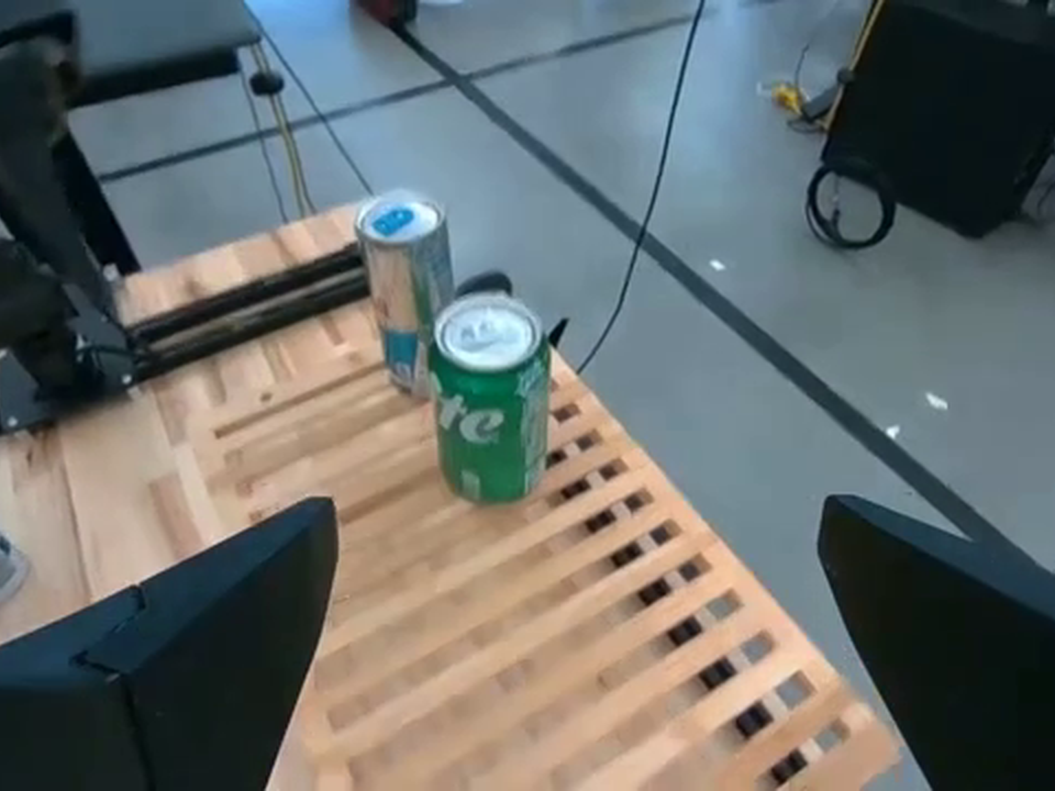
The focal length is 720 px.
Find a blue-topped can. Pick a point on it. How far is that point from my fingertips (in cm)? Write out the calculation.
Where the fingertips would meet: at (590, 522), depth ≈ 10.9 cm
Blue-topped can: at (403, 280), depth ≈ 42.3 cm
Forward = object depth - fingertip depth = 42.3 - 10.9 = 31.4 cm
Right of the fingertips ≈ -8.0 cm
Down from the fingertips ≈ -8.9 cm
Total distance = √(forward² + right² + down²) = √(31.4² + (-8.0)² + (-8.9)²) = 33.6 cm
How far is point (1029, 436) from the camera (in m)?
1.711
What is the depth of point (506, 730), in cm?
35.5
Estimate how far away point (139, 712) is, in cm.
6.1
